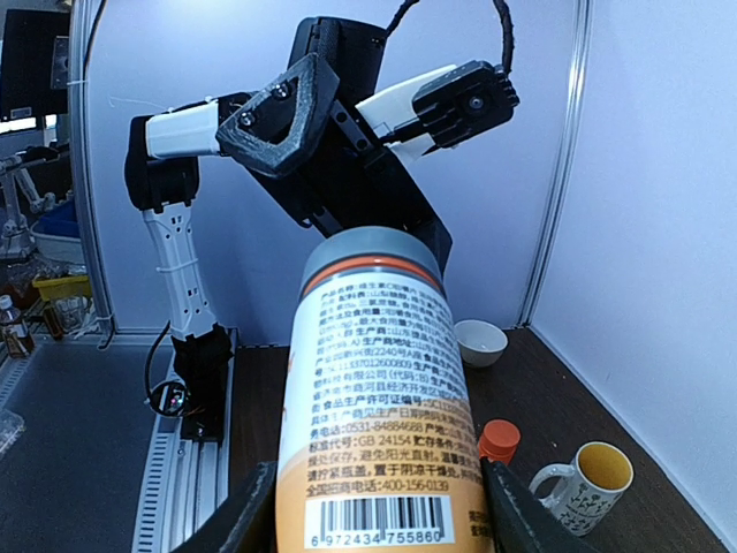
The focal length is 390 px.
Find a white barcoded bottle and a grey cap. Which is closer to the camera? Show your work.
White barcoded bottle: at (380, 472), depth: about 6.8 cm
Grey cap: at (364, 241), depth: about 12.0 cm
Comparison: 6.8 < 12.0
Answer: white barcoded bottle
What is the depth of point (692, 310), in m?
0.51
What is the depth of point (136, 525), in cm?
36.6
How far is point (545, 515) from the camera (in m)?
0.06
